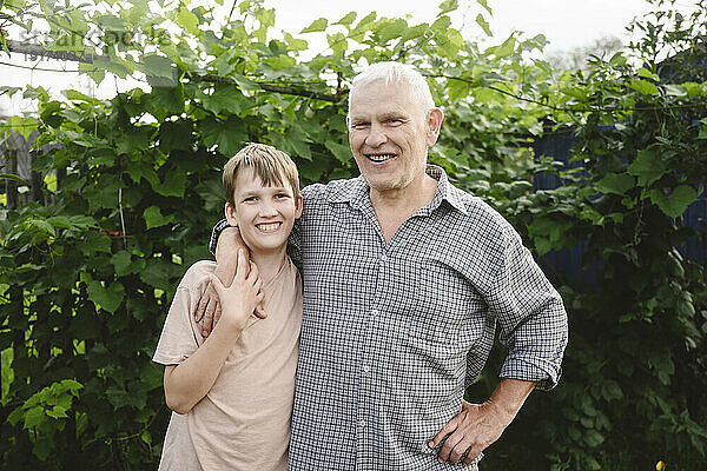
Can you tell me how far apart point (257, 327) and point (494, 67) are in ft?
5.76

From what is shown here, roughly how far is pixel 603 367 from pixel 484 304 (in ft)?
5.45

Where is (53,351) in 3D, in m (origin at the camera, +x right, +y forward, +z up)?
(-1.31, 2.97, -0.51)

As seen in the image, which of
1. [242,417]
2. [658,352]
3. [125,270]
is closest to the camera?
[242,417]

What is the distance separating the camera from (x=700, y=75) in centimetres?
318

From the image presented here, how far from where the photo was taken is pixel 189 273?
185cm

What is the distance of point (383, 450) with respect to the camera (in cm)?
181

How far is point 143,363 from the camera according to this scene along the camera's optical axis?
9.12ft

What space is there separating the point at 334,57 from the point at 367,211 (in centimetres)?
103

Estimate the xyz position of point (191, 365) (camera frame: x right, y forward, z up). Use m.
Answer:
(-0.40, 1.68, -0.32)

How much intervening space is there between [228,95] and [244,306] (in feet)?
3.52

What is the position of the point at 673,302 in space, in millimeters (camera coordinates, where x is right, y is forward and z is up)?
(1440, 3053, -300)

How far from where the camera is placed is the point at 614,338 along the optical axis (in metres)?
3.29

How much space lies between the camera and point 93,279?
271 cm

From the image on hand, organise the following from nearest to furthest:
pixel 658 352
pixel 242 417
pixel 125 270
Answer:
pixel 242 417 < pixel 125 270 < pixel 658 352

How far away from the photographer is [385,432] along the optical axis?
1.81 m

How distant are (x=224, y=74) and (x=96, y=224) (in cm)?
78

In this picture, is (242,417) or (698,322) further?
(698,322)

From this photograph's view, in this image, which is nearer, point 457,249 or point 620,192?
point 457,249

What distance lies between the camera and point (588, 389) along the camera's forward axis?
3.23m

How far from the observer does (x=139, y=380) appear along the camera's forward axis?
2.77 metres

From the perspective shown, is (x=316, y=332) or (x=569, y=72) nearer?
(x=316, y=332)

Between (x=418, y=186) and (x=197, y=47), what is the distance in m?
1.20
